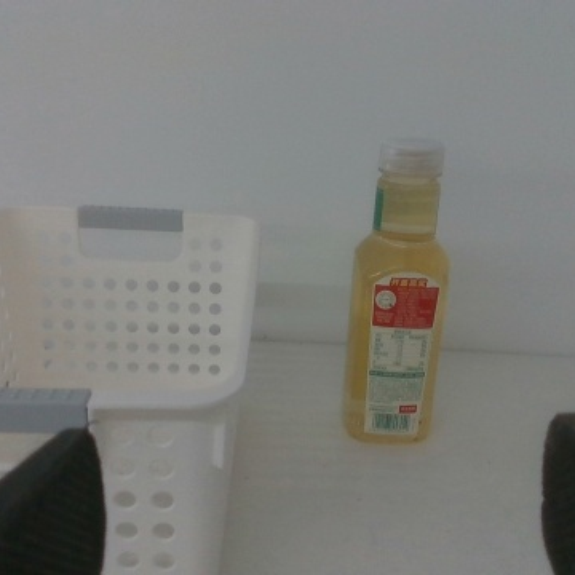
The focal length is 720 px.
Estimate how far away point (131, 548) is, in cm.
29.0
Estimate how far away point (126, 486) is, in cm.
27.2
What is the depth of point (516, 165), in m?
0.59
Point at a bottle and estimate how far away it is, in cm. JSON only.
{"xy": [401, 262], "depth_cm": 43.3}
